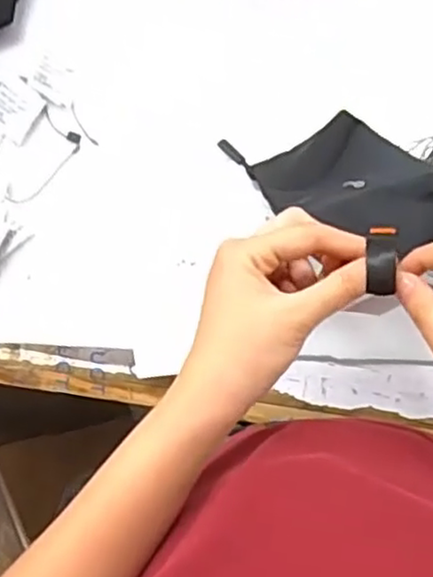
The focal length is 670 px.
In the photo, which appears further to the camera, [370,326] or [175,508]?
[370,326]

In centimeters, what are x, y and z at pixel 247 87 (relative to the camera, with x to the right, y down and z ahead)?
(2.7, -14.9, 55.0)

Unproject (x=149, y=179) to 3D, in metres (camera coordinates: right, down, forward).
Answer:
(-0.050, -0.081, 0.565)

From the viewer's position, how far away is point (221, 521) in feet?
0.942

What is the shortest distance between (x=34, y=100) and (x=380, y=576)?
0.475 m

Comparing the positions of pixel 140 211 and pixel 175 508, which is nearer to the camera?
pixel 175 508

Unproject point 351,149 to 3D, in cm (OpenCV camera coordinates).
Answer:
(9.8, -9.6, 49.6)

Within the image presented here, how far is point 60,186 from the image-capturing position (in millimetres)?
582

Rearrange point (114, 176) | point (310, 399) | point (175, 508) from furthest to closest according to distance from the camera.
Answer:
point (114, 176), point (310, 399), point (175, 508)

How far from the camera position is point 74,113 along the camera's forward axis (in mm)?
587

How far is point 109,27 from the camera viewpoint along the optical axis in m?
0.582

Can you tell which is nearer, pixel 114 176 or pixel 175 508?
pixel 175 508

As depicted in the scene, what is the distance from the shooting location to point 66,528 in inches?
12.93

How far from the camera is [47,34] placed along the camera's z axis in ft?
1.959

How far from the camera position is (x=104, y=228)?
1.884 feet

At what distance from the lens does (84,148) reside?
0.579 m

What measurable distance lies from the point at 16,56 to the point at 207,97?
0.161 metres

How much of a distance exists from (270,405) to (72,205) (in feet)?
0.744

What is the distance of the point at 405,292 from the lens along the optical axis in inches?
13.43

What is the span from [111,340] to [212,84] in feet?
0.708

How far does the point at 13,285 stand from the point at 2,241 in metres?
0.035

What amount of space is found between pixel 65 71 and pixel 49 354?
22.4cm

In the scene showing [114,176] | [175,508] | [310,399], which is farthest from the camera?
[114,176]
